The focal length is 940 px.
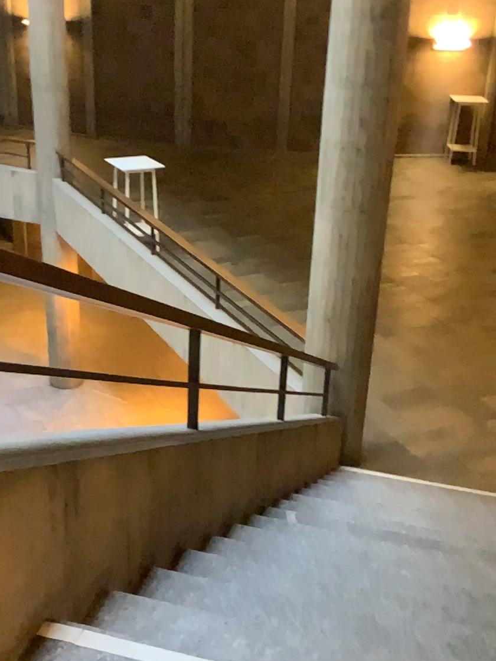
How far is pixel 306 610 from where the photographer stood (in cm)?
259

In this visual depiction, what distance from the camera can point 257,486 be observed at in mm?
4027

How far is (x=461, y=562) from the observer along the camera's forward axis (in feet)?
11.8

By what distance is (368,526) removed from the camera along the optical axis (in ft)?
13.5

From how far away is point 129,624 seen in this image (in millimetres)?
2293

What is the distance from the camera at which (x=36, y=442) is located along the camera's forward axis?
2040 mm

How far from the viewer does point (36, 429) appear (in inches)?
86.7

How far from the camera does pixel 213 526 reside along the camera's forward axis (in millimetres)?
3419
